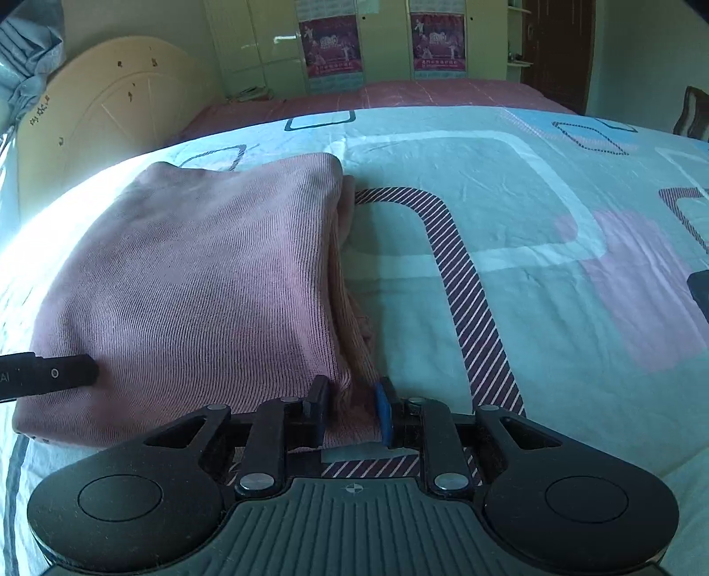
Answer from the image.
Give the 3D distance separating pixel (97,287) and pixel (324,539). Around 19.3 cm, point to point.
Which lies at the greater depth: pixel (190,436) or pixel (97,287)? Probably pixel (97,287).
What's the camera's distance to pixel (102,339)? Maybe 13.6 cm.
Need depth of pixel (423,326) from the camera. That's 18.9 cm.
Estimate depth: pixel (459,82). 144.5 cm.
Estimate the distance that separates pixel (102,339) and pixel (459,82). Around 194.2 cm.
When you look at this photo, can you tell me which of the two, pixel (603,163) or pixel (324,539), is positioned farther away from the camera that took it? Probably pixel (603,163).
